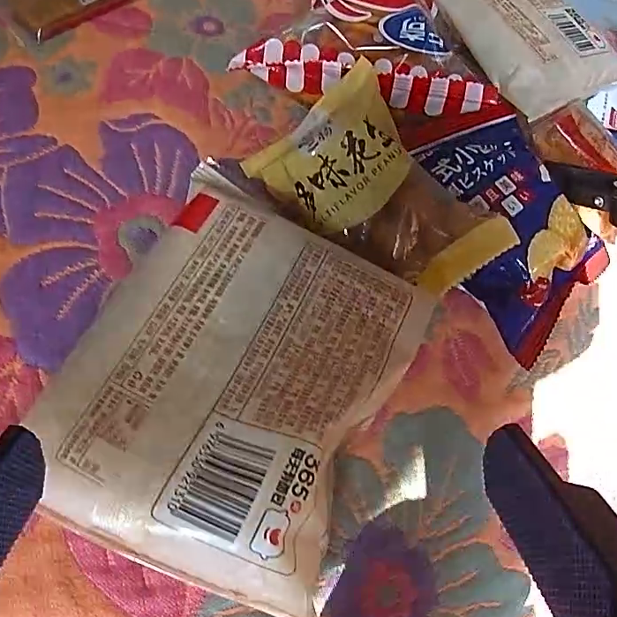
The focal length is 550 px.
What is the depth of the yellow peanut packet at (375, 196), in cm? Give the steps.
Physical span ≈ 8.6 cm
Endpoints: (305, 116), (454, 285)
Span in the image = √((454 - 305)² + (285 - 116)²) = 225 px
Depth = focal length · physical span / span in the image = 550 · 8.6 / 225 = 21.0 cm
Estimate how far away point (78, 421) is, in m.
0.135
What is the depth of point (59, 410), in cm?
13.6
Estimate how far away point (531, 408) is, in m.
0.204
